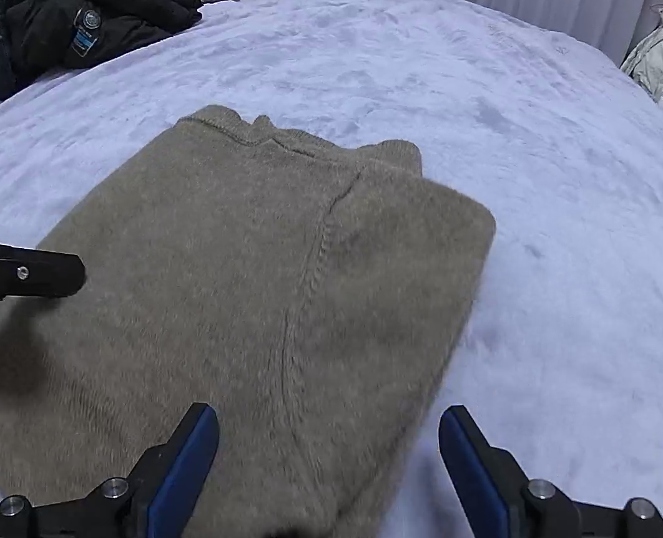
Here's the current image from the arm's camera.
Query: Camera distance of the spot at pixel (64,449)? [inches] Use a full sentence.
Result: From the viewpoint of this photo, the spot at pixel (64,449) is 4.3in away.
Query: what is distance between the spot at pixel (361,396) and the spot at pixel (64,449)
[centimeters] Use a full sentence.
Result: The actual distance between the spot at pixel (361,396) and the spot at pixel (64,449) is close to 11.9cm.
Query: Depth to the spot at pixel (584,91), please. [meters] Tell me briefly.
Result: The depth of the spot at pixel (584,91) is 0.487m.
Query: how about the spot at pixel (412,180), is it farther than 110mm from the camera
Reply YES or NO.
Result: YES
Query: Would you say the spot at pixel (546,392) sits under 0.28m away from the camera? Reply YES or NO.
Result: YES
